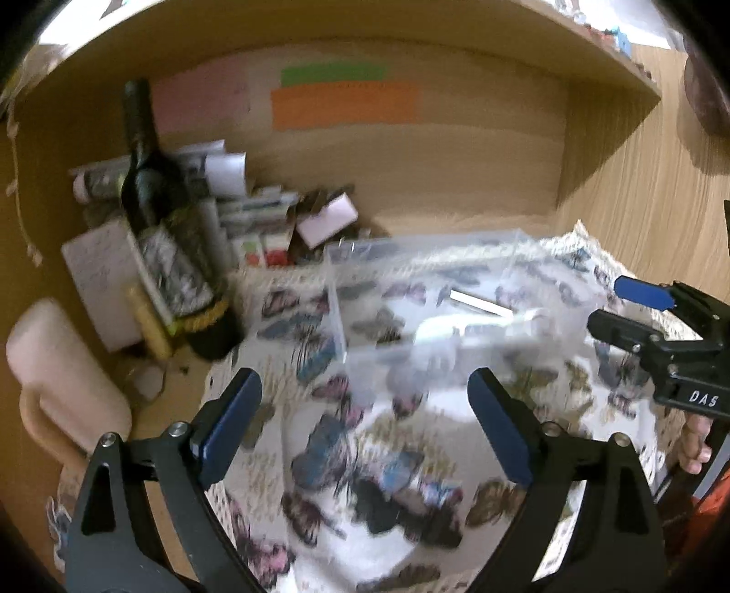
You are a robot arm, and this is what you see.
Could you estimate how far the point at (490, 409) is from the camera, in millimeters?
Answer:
Around 88 mm
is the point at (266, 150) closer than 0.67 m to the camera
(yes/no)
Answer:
Yes
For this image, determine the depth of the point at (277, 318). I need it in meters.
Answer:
Around 0.299 m
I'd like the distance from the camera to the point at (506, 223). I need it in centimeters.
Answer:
Around 47.1 cm
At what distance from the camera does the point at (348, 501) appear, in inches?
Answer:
Around 6.1 in
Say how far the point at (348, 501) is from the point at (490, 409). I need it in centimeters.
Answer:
Around 13.4 cm
